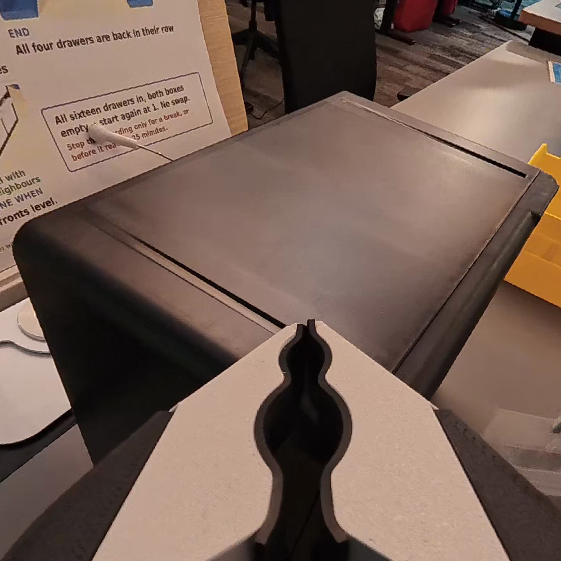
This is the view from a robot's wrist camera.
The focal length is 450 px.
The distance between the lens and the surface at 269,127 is 28 cm.
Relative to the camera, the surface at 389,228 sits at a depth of 21 cm.
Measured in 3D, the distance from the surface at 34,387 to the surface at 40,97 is 21 cm.
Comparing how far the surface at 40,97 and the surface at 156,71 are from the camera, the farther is the surface at 156,71.
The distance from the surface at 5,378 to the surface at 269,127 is 29 cm.
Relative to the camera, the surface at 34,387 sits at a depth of 37 cm.
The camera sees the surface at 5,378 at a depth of 37 cm.
